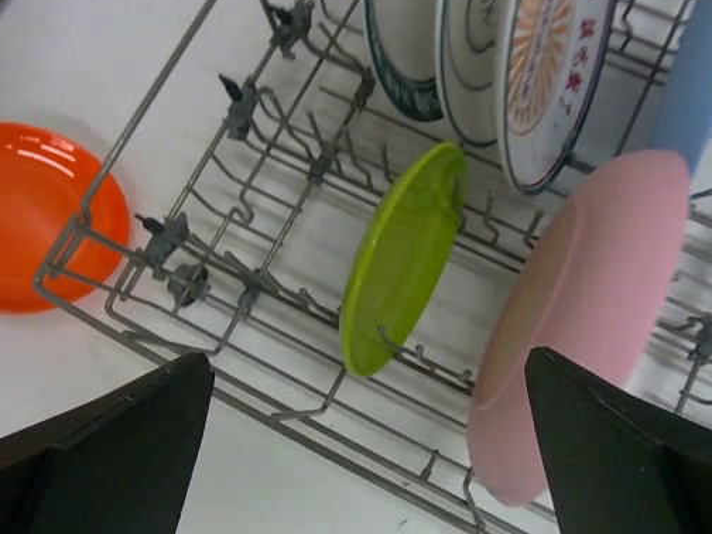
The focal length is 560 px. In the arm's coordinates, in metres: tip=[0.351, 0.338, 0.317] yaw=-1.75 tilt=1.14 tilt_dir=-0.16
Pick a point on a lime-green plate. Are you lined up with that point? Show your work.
Lime-green plate: at (404, 249)
Spot straight below the gripper: (402, 413)
Error right in the picture ≈ 0.006 m
Error up in the picture ≈ 0.089 m
Picture right, in the arm's axes = (cos(yaw), sin(yaw)) = (cos(-1.75), sin(-1.75)) = (-0.178, -0.984)
Picture up, in the arm's axes = (-sin(yaw), cos(yaw)) = (0.984, -0.178)
Move = error right * picture right + error up * picture up = 0.006 * (-0.178, -0.984) + 0.089 * (0.984, -0.178) = (0.087, -0.022) m
New position = tip + move = (0.351, 0.338) + (0.087, -0.022) = (0.438, 0.316) m
Length of the move = sqrt(0.087^2 + (-0.022)^2) = 0.090 m
Lined up (within 0.02 m)? 0.090 >= 0.02, so no
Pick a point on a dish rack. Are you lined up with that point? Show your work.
Dish rack: at (235, 271)
Spot straight below the gripper: (402, 413)
Error right in the picture ≈ -0.125 m
Error up in the picture ≈ 0.105 m
Picture right, in the arm's axes = (cos(yaw), sin(yaw)) = (cos(-1.75), sin(-1.75)) = (-0.178, -0.984)
Picture up, in the arm's axes = (-sin(yaw), cos(yaw)) = (0.984, -0.178)
Move = error right * picture right + error up * picture up = -0.125 * (-0.178, -0.984) + 0.105 * (0.984, -0.178) = (0.126, 0.104) m
New position = tip + move = (0.351, 0.338) + (0.126, 0.104) = (0.477, 0.442) m
Length of the move = sqrt(0.126^2 + 0.104^2) = 0.163 m
Lined up (within 0.02 m)? 0.163 >= 0.02, so no
